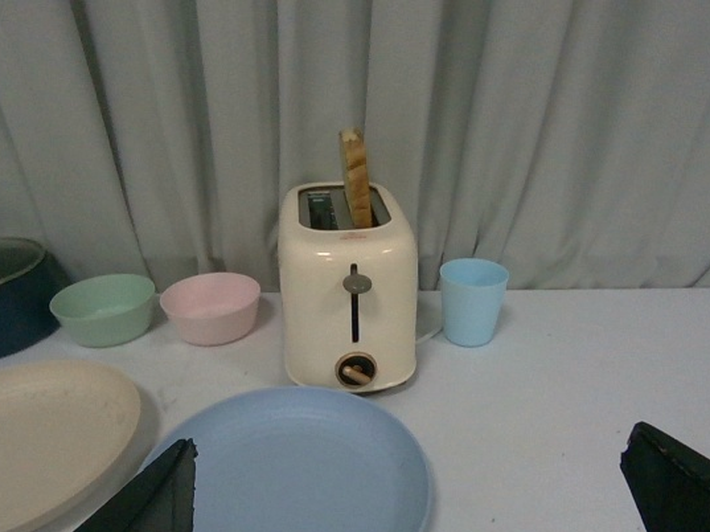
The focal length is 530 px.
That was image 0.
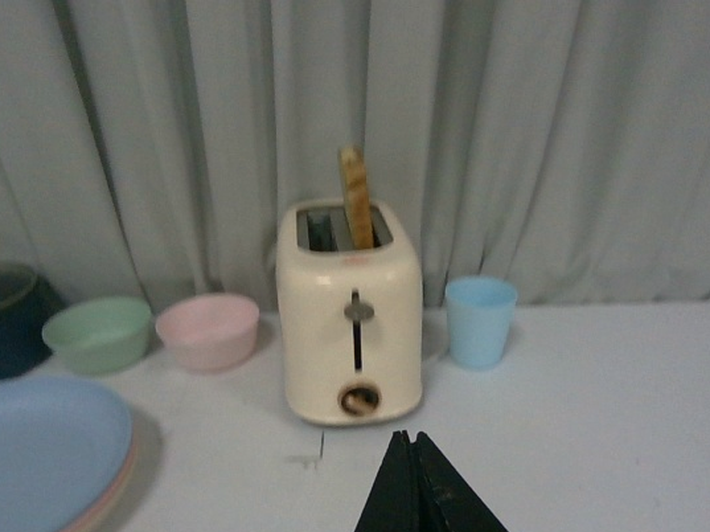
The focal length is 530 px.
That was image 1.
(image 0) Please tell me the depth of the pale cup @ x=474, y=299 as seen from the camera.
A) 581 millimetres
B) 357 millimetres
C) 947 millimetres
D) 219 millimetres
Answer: A)
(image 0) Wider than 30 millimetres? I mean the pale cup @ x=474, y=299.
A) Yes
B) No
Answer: A)
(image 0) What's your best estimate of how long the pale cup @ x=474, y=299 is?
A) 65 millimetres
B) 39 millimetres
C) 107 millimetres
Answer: C)
